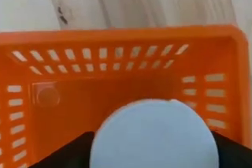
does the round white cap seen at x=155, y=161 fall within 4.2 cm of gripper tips Yes
